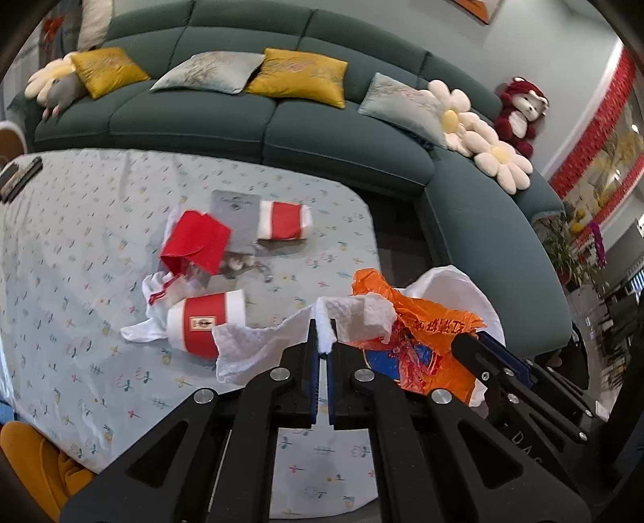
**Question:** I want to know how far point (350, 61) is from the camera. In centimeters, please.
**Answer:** I'd say 101.3 centimeters.

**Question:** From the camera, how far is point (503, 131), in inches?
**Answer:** 47.8 inches from the camera.

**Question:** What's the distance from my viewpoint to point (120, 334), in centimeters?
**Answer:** Somewhere near 22.3 centimeters.

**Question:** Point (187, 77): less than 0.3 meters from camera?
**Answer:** nope

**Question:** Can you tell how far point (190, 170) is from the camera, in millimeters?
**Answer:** Looks like 424 millimeters.

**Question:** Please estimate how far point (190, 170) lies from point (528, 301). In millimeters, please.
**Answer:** I get 1002 millimeters.

